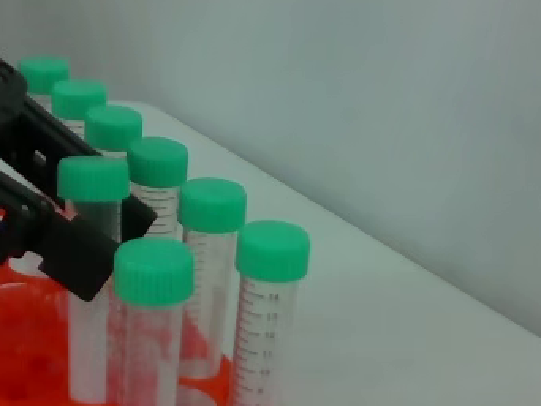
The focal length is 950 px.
Estimate depth: pixel 187,239.
About 28 cm
Please report the distance between the lens and pixel 347,261.
About 51 cm
So how far away from us is pixel 519,359 in this picture?
About 43 cm
Would you say pixel 383,130 is behind pixel 111,141, depth-wise, from the camera's view? Answer yes or no.
Yes
Report the depth value at pixel 524,138.
About 46 cm
